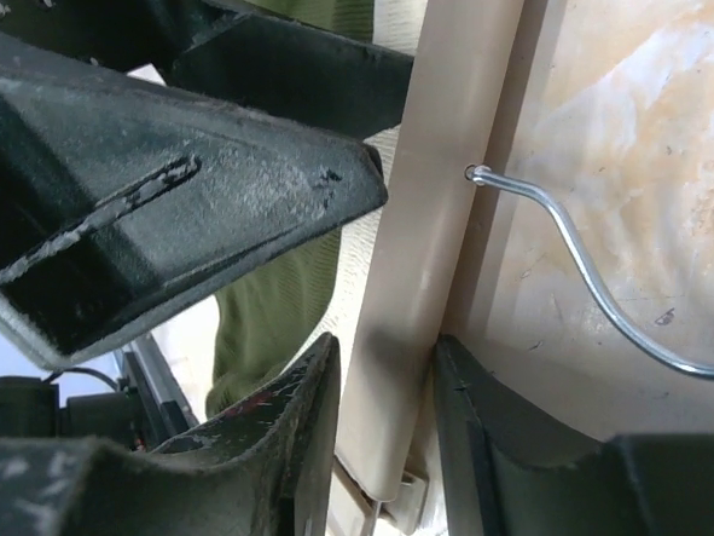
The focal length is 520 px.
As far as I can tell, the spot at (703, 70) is 90 mm from the camera.
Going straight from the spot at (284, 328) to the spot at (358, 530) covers 105 mm.
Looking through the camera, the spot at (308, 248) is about 216 mm away.
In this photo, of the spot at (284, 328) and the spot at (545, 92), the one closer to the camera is the spot at (545, 92).
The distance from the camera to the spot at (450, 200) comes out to 132 mm.
